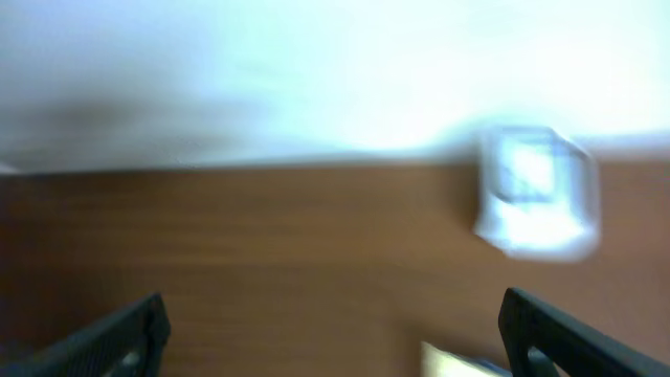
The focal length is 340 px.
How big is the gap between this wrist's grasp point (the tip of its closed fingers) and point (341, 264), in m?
0.336

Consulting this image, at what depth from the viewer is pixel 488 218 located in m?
0.390

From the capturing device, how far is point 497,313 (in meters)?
0.383

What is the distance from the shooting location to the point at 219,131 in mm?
454

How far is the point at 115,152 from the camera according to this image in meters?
0.496

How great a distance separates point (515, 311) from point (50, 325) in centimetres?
55.2

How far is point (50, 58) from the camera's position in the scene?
34.2cm

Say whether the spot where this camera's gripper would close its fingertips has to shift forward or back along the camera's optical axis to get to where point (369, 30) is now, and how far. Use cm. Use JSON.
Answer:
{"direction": "forward", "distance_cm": 22.1}

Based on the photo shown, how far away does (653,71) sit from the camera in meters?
0.361

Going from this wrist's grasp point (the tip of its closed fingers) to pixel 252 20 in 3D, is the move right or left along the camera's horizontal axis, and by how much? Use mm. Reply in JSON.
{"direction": "left", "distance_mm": 75}

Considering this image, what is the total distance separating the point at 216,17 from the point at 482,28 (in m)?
0.243

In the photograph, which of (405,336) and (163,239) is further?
(163,239)

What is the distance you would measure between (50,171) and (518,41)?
0.678 meters

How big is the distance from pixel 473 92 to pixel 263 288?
344 mm

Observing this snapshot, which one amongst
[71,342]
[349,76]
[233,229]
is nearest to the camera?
[71,342]

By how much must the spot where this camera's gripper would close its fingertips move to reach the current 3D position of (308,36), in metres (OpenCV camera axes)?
(-0.026, -0.179, 0.226)

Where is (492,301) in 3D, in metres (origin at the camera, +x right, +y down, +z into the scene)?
(0.180, 0.129, 0.389)

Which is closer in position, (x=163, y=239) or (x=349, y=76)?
(x=349, y=76)

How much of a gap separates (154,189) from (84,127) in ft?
0.388

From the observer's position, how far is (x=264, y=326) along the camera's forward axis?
402 millimetres

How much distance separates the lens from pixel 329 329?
394 millimetres

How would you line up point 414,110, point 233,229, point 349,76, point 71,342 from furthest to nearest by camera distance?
point 233,229
point 414,110
point 349,76
point 71,342

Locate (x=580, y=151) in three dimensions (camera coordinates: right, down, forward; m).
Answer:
(0.332, -0.052, 0.458)

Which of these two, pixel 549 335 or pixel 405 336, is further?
pixel 405 336

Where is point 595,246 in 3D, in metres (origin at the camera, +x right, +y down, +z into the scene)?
(0.311, 0.069, 0.404)

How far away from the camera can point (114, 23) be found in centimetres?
30.7

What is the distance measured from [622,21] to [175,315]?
0.566 meters
